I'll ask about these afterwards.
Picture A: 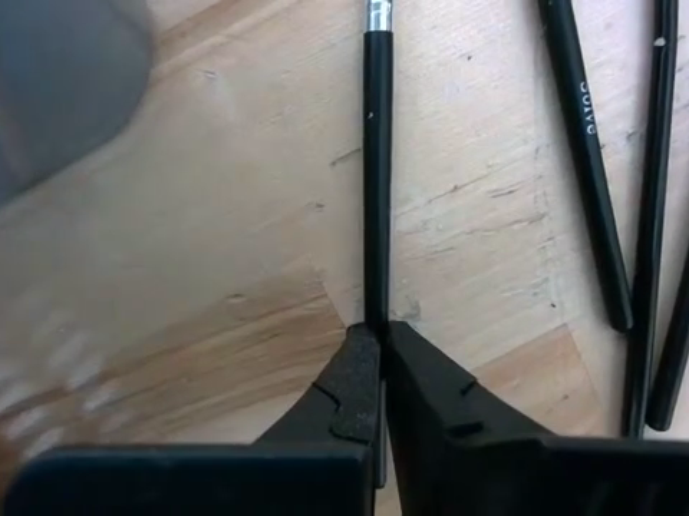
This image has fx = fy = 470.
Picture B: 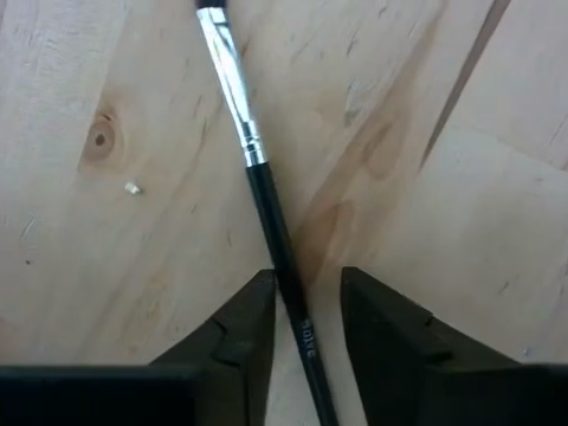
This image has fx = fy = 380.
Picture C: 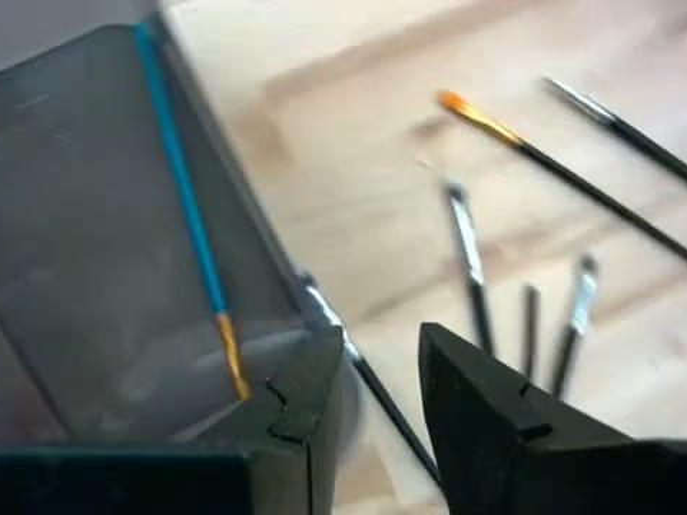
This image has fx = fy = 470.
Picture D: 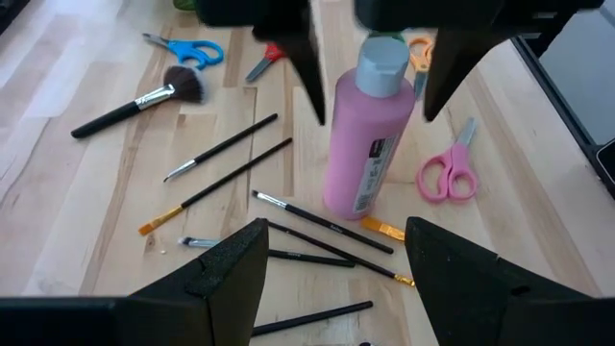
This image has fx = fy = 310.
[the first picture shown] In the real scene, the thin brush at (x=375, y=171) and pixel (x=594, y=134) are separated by 4.7 centimeters, point to point.
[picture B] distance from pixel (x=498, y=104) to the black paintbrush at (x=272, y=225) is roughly 6.3 centimeters
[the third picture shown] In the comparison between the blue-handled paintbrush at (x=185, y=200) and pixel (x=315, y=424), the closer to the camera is pixel (x=315, y=424).
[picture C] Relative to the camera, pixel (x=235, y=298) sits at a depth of 21.7 centimeters.
